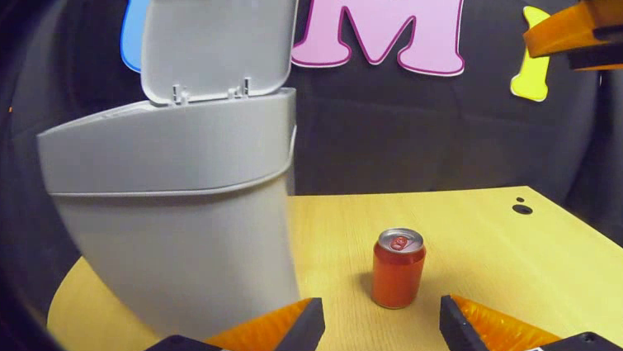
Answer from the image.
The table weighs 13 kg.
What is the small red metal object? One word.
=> Can
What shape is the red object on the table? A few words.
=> A short cylinder
Estimate how far from the lens the garbage bin @ (178, 206) is. [centimeters]
=> 13.3 centimeters
Which of the point at (483, 253) or the pop can @ (397, 267) is the shorter distance from the camera?
=> the pop can @ (397, 267)
Work out which of the point at (214, 66) and the point at (203, 259) is closer to the camera.
=> the point at (203, 259)
need distance the garbage bin @ (178, 206) to the pop can @ (397, 267)
[centimeters]
=> 24.6 centimeters
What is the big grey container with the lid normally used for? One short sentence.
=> It is used for holding trash.
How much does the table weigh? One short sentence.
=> The table weighs 13 kg.
